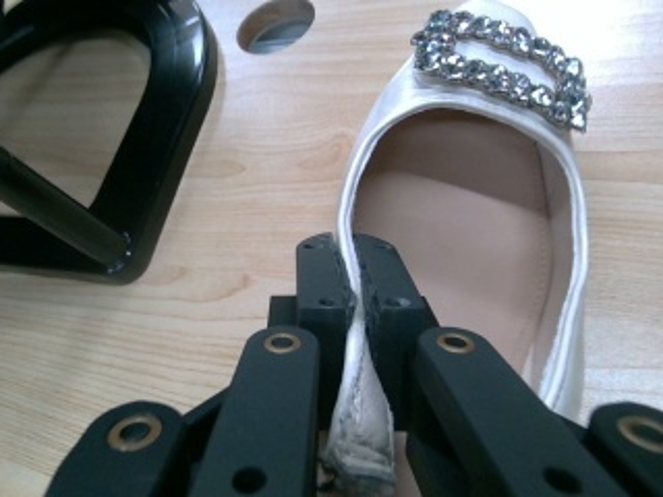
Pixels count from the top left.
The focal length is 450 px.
Q: If I'm looking through this camera, how far away is point x=392, y=336 (inches)? Roughly is fine.
A: Close to 3in.
Q: Point x=228, y=123 nearer to the lens than point x=7, y=193?
A: no
Q: Is point x=307, y=189 less than 10in away from where the picture was taken?
A: yes
